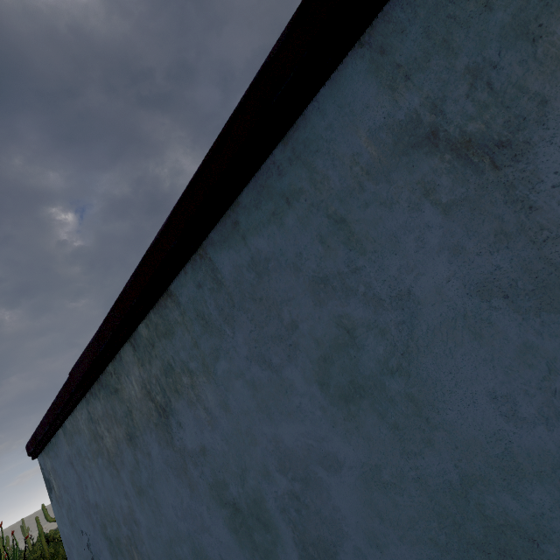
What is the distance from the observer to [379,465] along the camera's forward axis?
121 centimetres

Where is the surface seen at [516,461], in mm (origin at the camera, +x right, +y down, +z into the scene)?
(790, 606, 935)

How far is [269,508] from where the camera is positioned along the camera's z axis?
1.63m

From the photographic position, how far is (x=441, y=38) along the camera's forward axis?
0.93 metres

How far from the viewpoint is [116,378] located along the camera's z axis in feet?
8.50

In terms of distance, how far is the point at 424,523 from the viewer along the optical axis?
1.13m

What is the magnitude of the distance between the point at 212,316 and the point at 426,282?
1211 millimetres

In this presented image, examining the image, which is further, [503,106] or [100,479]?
[100,479]

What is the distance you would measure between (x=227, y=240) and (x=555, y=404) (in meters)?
1.49

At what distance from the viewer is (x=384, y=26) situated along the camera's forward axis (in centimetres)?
102

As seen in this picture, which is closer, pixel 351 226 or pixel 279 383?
pixel 351 226

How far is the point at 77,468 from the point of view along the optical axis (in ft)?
11.4

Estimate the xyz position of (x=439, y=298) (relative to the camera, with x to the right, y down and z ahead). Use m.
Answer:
(0.58, 0.07, 1.01)

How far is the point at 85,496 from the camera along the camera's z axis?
3.43 meters

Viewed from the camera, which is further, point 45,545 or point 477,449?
point 45,545

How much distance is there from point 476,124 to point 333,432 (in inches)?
53.1

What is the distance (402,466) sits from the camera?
3.79ft

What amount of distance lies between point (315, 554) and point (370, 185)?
1.86 metres

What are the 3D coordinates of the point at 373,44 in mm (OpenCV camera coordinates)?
(350, -886, 1052)

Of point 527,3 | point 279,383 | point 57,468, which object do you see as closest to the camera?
point 527,3

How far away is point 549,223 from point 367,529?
144cm

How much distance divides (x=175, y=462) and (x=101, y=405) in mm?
1248

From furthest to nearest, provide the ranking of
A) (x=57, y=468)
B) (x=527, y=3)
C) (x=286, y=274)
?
(x=57, y=468)
(x=286, y=274)
(x=527, y=3)
